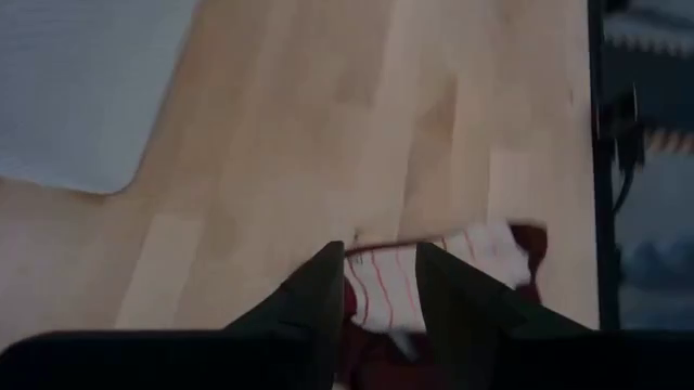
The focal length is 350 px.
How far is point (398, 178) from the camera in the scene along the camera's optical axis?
347mm

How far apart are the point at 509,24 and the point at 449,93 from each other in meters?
0.135

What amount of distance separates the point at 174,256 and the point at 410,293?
20.1cm

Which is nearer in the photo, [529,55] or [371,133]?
[371,133]

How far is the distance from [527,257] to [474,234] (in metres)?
0.056

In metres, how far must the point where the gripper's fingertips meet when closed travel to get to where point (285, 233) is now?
0.219

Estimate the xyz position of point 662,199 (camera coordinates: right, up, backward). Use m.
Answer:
(0.336, -0.002, -0.374)

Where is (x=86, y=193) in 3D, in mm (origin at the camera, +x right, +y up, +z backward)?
(-230, 4, -303)

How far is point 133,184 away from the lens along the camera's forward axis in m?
0.311

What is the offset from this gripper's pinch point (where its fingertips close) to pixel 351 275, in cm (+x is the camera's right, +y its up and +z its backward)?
(-0.8, -4.4, -17.6)

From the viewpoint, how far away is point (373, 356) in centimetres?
26.1

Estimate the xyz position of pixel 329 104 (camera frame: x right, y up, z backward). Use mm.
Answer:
(-21, 96, -360)

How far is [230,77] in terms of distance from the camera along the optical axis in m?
0.354

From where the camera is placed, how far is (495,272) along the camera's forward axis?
0.952ft

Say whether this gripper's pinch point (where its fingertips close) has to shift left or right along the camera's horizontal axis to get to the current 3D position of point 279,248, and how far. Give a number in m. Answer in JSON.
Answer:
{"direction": "left", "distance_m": 0.073}

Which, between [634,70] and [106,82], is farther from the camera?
[634,70]

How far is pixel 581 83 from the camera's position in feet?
1.353

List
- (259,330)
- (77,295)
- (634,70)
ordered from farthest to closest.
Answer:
(634,70) > (77,295) > (259,330)

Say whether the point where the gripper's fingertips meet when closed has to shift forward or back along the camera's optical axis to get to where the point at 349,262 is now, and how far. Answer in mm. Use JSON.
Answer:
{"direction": "forward", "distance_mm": 187}

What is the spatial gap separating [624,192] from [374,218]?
27.3cm

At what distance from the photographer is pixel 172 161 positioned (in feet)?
1.053

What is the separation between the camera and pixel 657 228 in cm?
36.5

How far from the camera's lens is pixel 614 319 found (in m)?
0.336

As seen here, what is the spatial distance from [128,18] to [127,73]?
6.6 cm

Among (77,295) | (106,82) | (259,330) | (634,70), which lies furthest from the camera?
(634,70)

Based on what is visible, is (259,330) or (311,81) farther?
(311,81)

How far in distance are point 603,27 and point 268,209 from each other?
46.6cm
